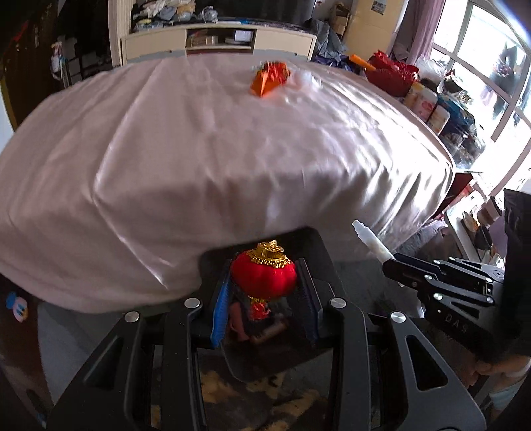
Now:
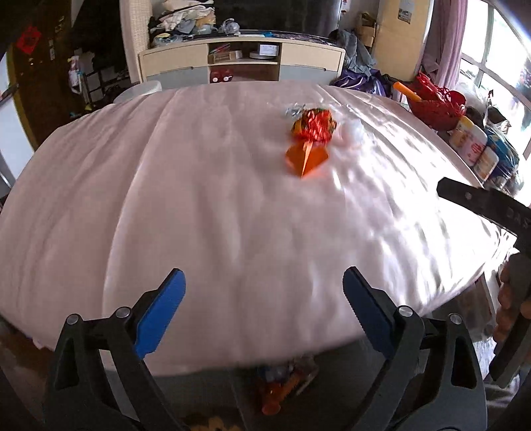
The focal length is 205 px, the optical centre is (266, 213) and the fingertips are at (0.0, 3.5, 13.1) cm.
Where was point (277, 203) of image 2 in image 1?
[242, 107]
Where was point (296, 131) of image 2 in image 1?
[259, 75]
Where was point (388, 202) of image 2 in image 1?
[329, 114]
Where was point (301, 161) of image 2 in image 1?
[260, 86]
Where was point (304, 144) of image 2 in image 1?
[262, 76]
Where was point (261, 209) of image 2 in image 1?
[230, 109]
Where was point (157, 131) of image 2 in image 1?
[151, 79]
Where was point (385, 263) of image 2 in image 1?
[325, 139]
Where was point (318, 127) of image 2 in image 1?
[275, 71]
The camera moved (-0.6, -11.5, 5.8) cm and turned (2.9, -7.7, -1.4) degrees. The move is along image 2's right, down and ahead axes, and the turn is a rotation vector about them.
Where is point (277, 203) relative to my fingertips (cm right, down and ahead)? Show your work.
Same point in image 1: (242, 107)
Lens distortion: too large to triangulate
Estimated depth ~ 18.5 cm
Right of the camera = (x - centre x) * depth / focal length = (277 - 266) * 18.5 / 205 = 1.0 cm
Down from the camera = (y - centre y) * depth / focal length = (203 - 213) * 18.5 / 205 = -0.9 cm
From the fingertips = (right, down, depth) - fingertips = (1.0, -0.9, 18.5) - (0.0, 3.5, 13.1) = (1.0, -4.4, 5.4) cm
Is that point where the fingertips would close? no
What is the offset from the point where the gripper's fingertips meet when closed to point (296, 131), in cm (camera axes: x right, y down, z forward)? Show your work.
Same point in image 1: (259, 75)
Lens distortion: too large to triangulate
Estimated depth ~ 24.3 cm
Right of the camera ~ 3.9 cm
Down from the camera ~ -10.4 cm
From the fingertips = (right, down, depth) - fingertips = (3.9, -10.4, 24.3) - (0.0, 3.5, 13.1) = (3.9, -13.9, 11.2) cm
Is that point where the fingertips would close? no
